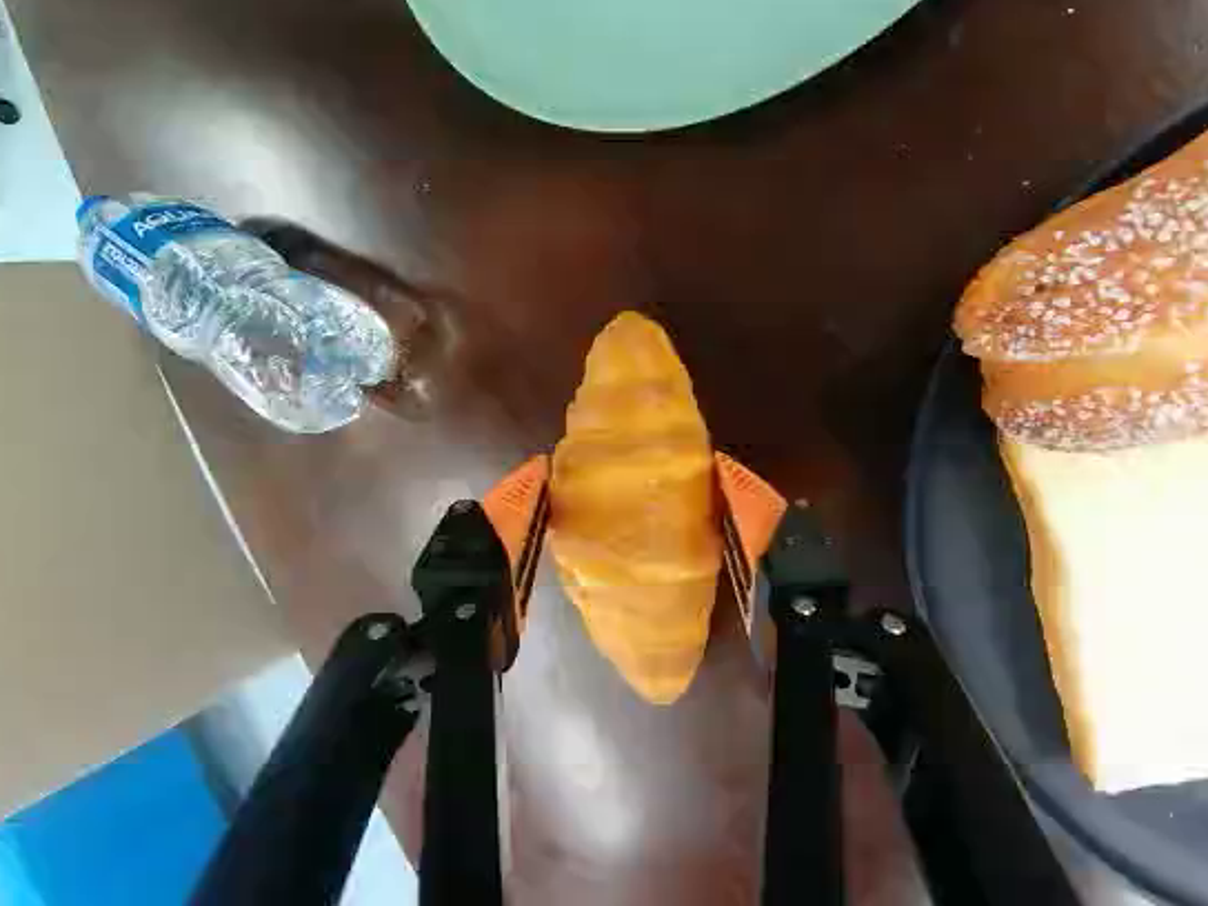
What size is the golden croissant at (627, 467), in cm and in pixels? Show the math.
Actual size ~ 13.4 cm
Endpoints: (611, 322), (655, 703)
Apparent size = sqrt((655 - 611)**2 + (703 - 322)**2) = 384 px
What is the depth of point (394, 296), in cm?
24.9
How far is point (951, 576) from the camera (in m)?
0.17
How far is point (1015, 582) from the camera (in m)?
0.16
